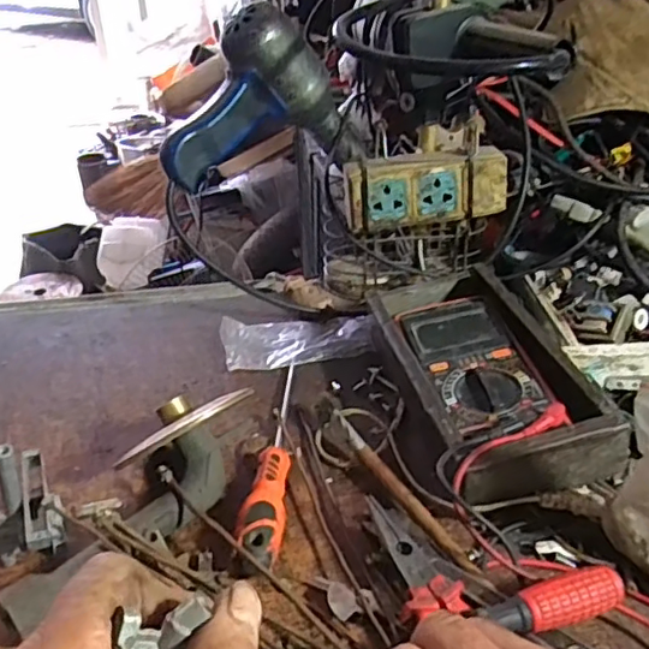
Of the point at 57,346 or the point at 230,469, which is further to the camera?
the point at 57,346

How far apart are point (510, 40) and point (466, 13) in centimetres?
7.0

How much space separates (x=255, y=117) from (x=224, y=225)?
5.662 ft

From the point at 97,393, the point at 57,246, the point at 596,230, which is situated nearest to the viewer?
the point at 97,393

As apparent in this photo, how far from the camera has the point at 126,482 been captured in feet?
1.502

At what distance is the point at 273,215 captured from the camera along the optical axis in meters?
2.052

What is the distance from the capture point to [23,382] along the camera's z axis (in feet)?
1.791

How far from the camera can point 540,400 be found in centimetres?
45.4

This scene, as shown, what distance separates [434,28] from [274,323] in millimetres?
279

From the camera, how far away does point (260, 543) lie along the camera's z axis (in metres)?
0.389

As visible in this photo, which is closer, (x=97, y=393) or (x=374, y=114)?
(x=97, y=393)

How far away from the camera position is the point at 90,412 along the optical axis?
51.7 cm

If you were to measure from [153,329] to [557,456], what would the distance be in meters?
0.357

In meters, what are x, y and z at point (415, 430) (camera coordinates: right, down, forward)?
(0.067, 0.078, 0.509)

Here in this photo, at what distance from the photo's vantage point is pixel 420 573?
0.369 meters

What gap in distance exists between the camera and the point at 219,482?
433 millimetres

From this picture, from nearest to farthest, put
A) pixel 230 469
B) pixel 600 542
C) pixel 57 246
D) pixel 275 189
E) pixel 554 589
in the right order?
pixel 554 589 < pixel 600 542 < pixel 230 469 < pixel 275 189 < pixel 57 246

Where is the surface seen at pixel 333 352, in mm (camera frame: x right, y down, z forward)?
(7, 23, 574)

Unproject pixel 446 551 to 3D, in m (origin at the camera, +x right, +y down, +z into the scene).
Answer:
(0.070, 0.131, 0.399)

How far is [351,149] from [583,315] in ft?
0.794

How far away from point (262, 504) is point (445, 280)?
0.265 m

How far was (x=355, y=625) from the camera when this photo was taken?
0.370 metres

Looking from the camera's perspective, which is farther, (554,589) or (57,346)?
(57,346)
